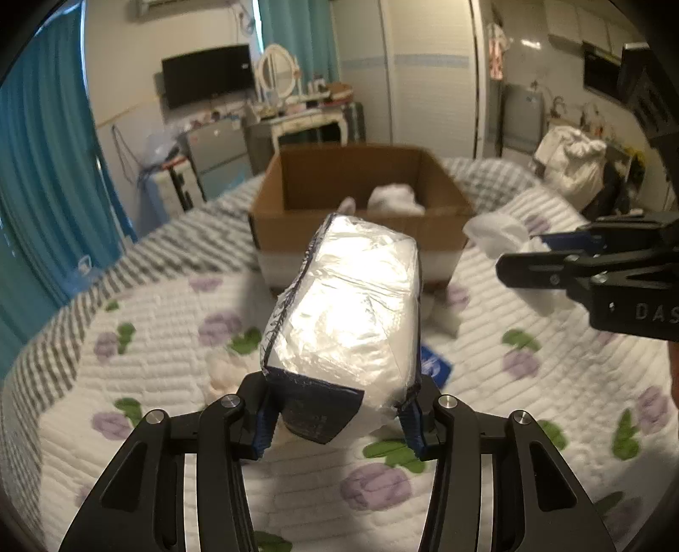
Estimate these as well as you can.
Prompt: Along the viewing direction, how far away is pixel column 112, row 297?
Response: 26.8 cm

Prompt: How long would a straight line from pixel column 373, row 92 to pixel column 545, row 410 be?
Response: 263.4 cm

Prompt: Tell me the distance from the viewpoint to pixel column 550, row 275.
Response: 9.1 cm

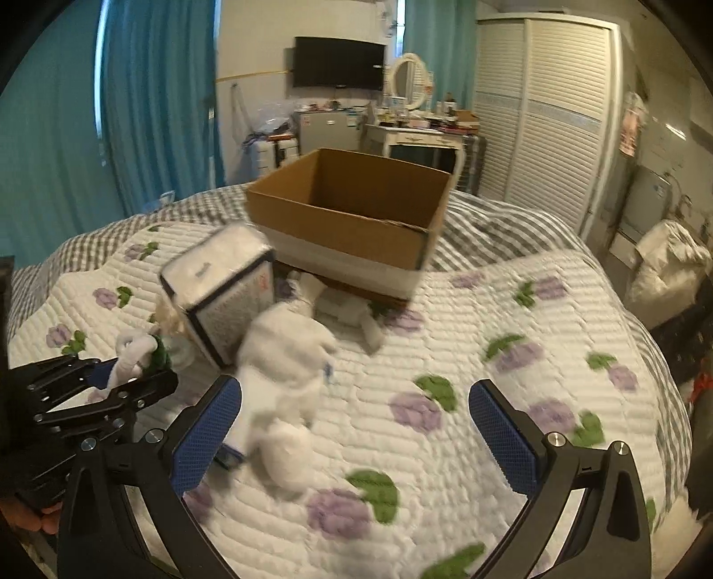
Prompt: Along the viewing direction, how far away is pixel column 281, row 156?
Response: 150.1 cm

Prompt: How long would a straight line from pixel column 534, row 210 to pixel column 290, row 196 be?
Response: 38.5 cm

Prompt: Tell me the distance from the viewpoint to pixel column 514, row 217.
Response: 36.6 cm

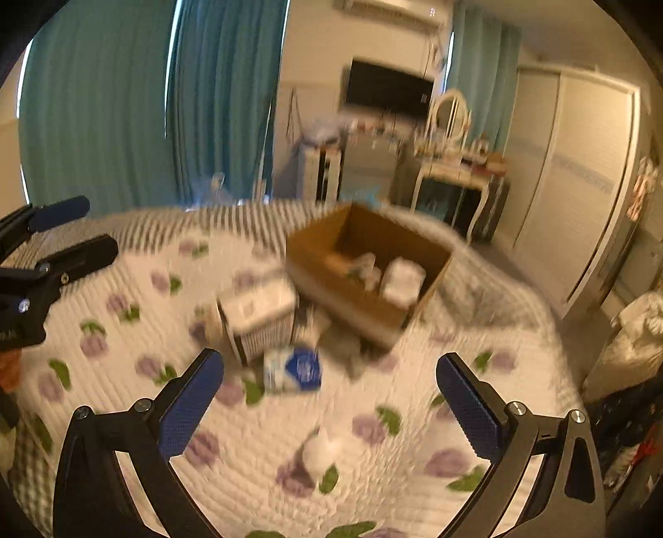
Prompt: Along the viewing direction, how far away is pixel column 421, row 243?
Response: 43.6 cm

Prompt: How long would a straight line from pixel column 143, row 445 to pixel column 415, row 448 be?
Response: 28.1 cm

Prompt: Tell me the distance from the viewpoint to pixel column 158, row 182.
Response: 156.8 cm

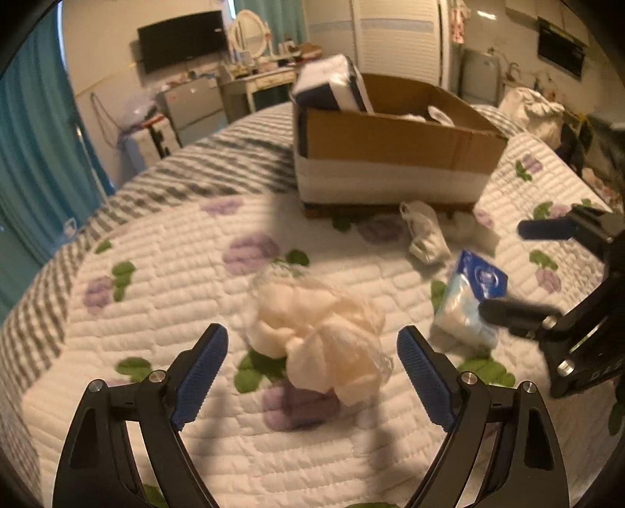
Prompt: Along the viewing direction, how far away is pixel column 205, row 249?
Response: 19.4 cm

Prompt: How long would a straight line from pixel column 379, row 404 to pixel column 272, row 355 be?
Response: 7.2 cm

Prompt: Tell me the distance from the viewpoint to pixel column 376, row 386.
Response: 10.2 cm

